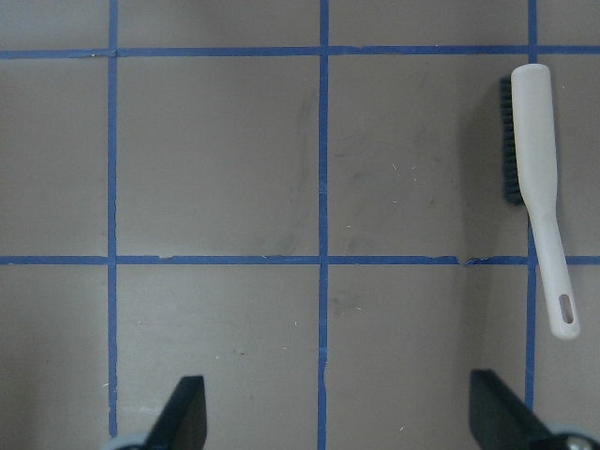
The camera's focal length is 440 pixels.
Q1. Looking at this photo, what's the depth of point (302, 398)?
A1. Roughly 50 cm.

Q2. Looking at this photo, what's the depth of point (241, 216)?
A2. Roughly 50 cm.

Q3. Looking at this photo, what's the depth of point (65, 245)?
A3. Roughly 50 cm.

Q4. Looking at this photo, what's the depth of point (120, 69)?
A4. Roughly 50 cm.

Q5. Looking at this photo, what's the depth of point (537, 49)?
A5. Roughly 49 cm.

